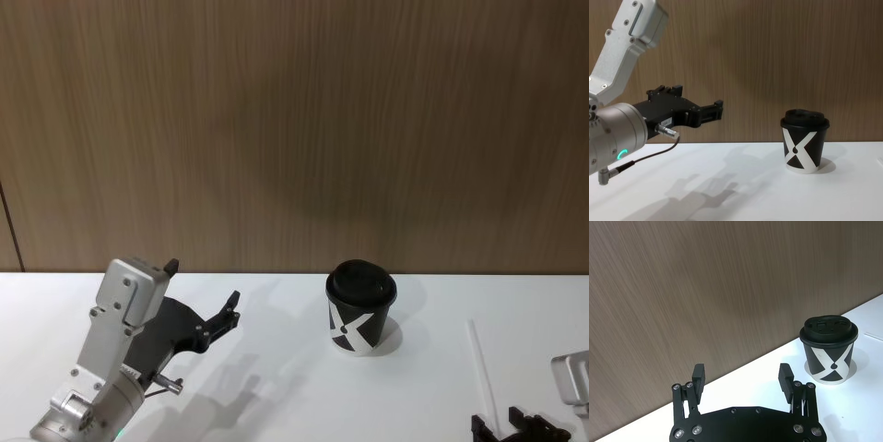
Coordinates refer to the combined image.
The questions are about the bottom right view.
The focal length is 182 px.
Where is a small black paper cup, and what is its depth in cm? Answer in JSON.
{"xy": [830, 350], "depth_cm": 28.1}
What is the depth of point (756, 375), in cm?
40.5
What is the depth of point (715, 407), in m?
0.354
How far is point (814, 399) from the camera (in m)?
0.145
